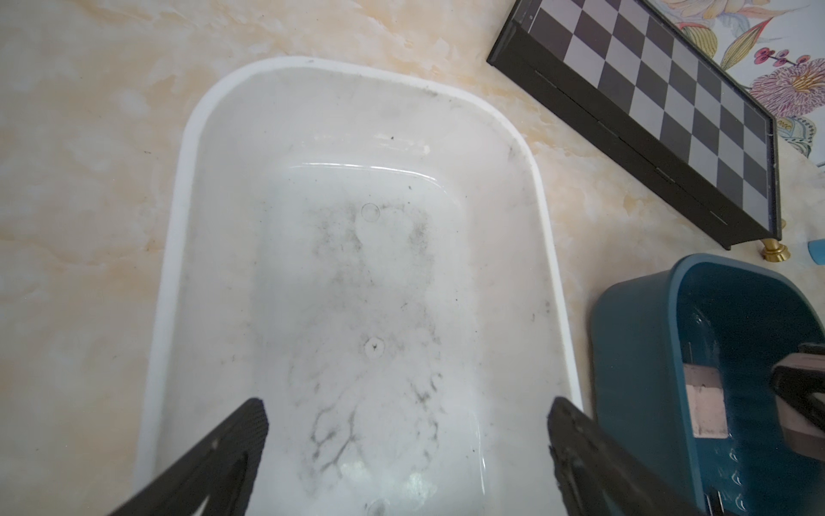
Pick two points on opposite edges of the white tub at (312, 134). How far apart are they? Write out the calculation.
Real size: about 16.6 cm
Opposite edges: (162, 271), (567, 325)
Size in the image = sqrt((567 - 162)^2 + (325 - 271)^2) = 409 px
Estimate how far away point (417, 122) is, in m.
0.17
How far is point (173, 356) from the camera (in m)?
0.09
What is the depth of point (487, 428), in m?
0.18
